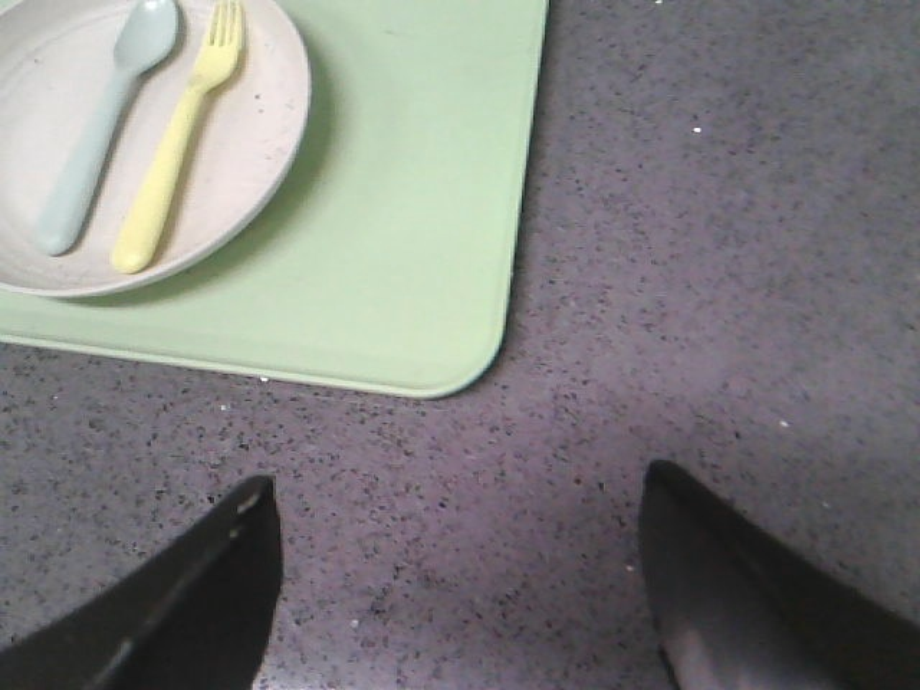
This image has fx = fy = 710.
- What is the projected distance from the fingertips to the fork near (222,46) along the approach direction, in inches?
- 12.2 inches
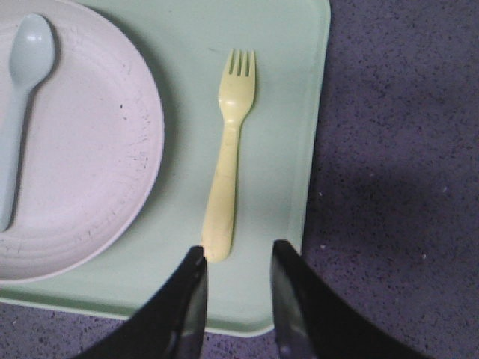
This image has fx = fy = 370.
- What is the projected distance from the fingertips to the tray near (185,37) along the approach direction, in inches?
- 7.9 inches
